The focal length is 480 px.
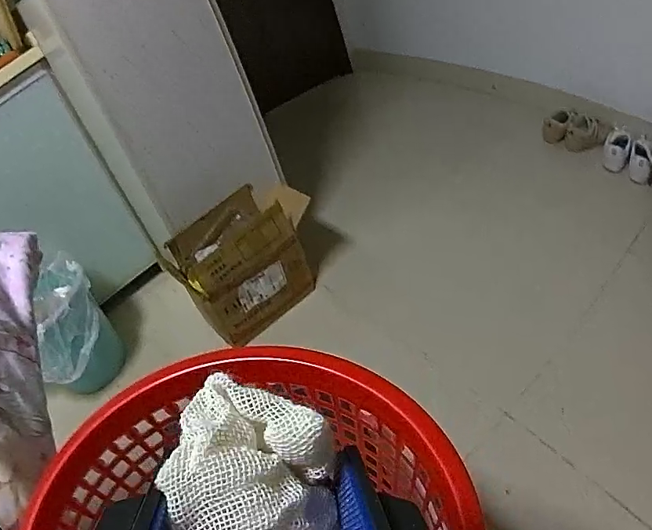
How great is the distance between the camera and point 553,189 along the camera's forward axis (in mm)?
1296

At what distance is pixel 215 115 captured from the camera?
1.01m

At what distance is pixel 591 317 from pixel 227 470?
105.7cm

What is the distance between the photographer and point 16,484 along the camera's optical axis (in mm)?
205

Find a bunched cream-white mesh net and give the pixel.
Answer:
(251, 505)

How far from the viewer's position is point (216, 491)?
0.315 ft

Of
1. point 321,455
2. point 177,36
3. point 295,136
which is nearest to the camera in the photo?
point 321,455

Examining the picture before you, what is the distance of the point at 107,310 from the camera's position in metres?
1.32

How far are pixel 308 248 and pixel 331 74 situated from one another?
4.242 feet

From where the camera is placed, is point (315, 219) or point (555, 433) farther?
point (315, 219)

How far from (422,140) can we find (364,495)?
64.30 inches

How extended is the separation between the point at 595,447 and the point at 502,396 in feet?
0.71

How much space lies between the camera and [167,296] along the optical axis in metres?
1.30

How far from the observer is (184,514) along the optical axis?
93mm

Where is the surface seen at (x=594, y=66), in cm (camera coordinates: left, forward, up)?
(-94.6, 139.8, 72.4)

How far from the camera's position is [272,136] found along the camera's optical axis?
1898mm

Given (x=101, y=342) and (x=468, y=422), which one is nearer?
(x=468, y=422)

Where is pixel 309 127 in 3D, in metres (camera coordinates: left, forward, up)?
(0.056, 1.882, 0.552)
